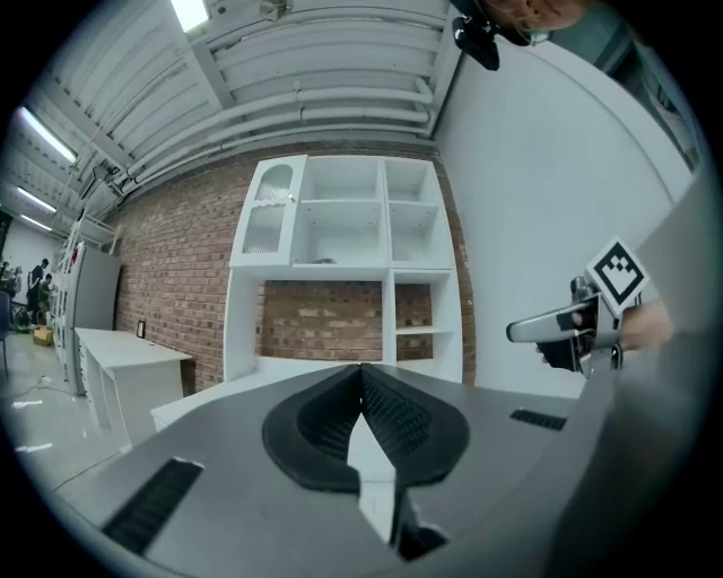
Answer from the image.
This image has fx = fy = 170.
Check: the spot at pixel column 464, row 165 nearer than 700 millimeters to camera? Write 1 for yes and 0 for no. 0
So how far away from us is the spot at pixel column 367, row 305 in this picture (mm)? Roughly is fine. Maybe 966 millimeters.
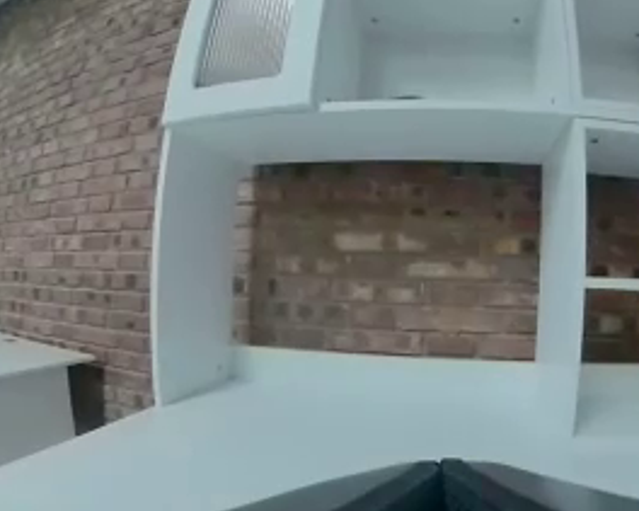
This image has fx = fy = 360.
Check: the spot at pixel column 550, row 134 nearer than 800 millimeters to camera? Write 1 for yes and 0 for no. 1
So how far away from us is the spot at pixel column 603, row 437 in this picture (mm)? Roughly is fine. Maybe 400 millimeters.
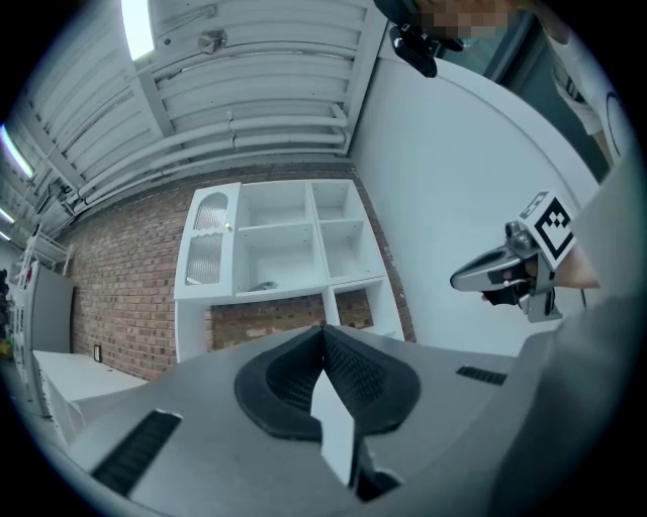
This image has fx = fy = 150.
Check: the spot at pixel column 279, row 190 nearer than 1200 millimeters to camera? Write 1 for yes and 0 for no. 1
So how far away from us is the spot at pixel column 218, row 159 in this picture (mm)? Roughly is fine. Maybe 1140 millimeters.
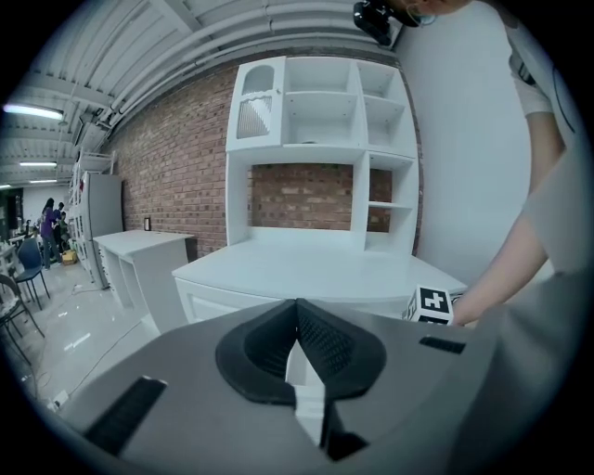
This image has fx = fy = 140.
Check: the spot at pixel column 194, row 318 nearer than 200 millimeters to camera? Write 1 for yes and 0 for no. 0
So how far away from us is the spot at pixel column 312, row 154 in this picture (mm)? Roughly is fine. Maybe 709 millimeters.
